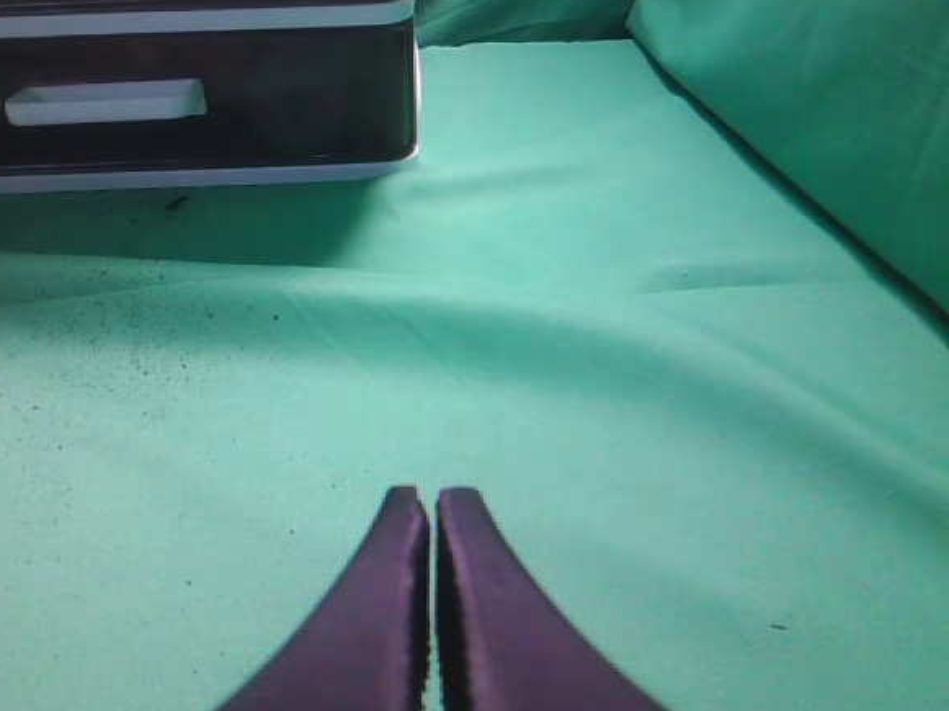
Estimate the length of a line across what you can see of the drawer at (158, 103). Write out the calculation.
Physical span ≈ 7.8 cm
Endpoints: (155, 34), (162, 169)
Apparent span = sqrt((162 - 155)^2 + (169 - 34)^2) = 135 px
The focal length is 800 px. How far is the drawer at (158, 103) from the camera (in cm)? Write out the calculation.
Depth = focal length * physical span / apparent span = 800 * 7.8 / 135 = 46.2 cm
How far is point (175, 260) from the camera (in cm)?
40.6
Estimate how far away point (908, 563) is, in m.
0.260
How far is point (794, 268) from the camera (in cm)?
39.2
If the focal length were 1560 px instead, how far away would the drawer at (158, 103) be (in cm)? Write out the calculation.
Depth = focal length * physical span / apparent span = 1560 * 7.8 / 135 = 90.1 cm
